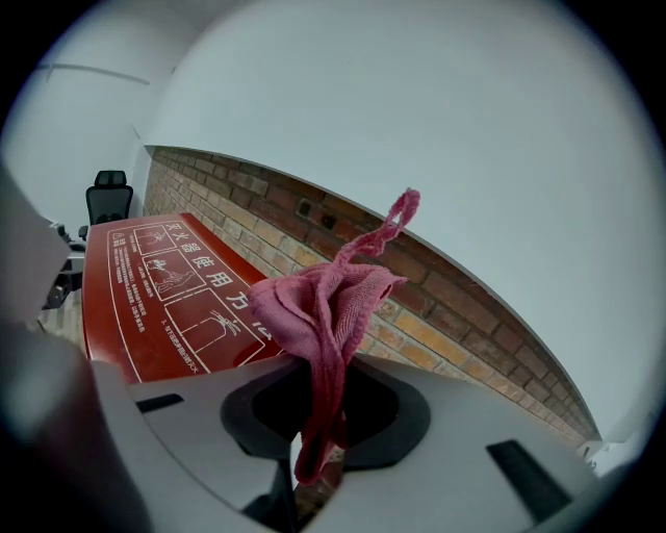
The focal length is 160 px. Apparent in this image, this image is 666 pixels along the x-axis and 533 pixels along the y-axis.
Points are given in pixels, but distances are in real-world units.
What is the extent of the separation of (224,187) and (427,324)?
79.2 centimetres

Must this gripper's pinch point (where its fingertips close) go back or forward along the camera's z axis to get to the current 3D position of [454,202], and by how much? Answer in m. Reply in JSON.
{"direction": "forward", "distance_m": 0.063}

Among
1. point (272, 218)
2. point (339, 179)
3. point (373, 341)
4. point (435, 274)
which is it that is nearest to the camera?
point (339, 179)

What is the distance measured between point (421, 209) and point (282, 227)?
1.172ft

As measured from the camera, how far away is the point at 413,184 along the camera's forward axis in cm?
18.5

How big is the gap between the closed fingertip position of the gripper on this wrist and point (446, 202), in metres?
0.226

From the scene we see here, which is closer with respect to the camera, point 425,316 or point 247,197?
point 425,316

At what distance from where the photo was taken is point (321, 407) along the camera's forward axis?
0.266 ft

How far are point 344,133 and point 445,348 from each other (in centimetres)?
50.1

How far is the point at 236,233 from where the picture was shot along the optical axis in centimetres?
50.0

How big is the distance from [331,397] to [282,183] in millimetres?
476

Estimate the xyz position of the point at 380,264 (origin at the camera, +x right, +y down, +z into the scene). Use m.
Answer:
(0.109, -0.011, 0.347)

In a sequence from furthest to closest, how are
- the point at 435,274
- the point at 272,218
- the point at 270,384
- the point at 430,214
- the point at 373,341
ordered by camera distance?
1. the point at 272,218
2. the point at 373,341
3. the point at 435,274
4. the point at 430,214
5. the point at 270,384

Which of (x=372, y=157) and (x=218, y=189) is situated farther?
(x=218, y=189)

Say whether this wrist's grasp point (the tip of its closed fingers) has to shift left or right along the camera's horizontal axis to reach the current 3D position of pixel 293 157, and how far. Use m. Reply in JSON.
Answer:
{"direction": "left", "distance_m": 0.060}

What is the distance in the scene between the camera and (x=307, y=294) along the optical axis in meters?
0.094

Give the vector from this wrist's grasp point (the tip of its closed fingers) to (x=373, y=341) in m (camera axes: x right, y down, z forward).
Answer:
(0.115, 0.137, 0.279)

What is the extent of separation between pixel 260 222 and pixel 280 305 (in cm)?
44.8

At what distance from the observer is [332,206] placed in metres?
0.364

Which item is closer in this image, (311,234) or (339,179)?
(339,179)

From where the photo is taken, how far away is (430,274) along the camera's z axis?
309 millimetres

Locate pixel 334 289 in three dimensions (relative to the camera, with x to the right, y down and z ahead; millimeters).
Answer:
(1, 12, 94)

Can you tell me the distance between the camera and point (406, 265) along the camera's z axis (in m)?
0.326

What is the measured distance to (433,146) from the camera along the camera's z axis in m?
0.162

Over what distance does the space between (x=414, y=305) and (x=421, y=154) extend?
298mm

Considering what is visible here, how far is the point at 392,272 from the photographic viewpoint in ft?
1.113

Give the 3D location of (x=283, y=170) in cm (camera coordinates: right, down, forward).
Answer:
(-8.8, -18.1, 25.0)
